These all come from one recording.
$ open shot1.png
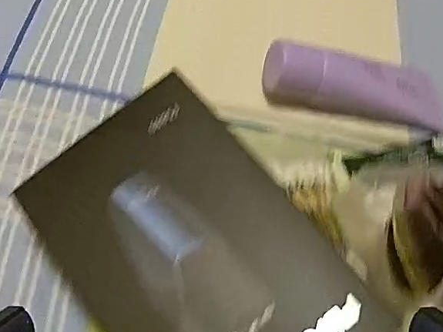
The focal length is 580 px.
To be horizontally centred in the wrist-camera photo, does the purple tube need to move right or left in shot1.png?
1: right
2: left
2
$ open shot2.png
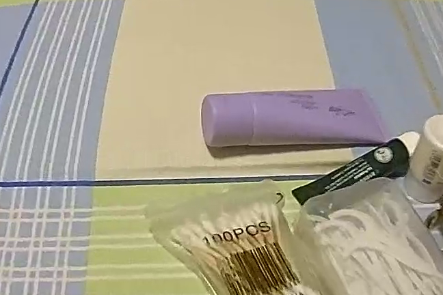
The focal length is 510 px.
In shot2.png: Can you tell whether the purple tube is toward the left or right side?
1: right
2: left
1
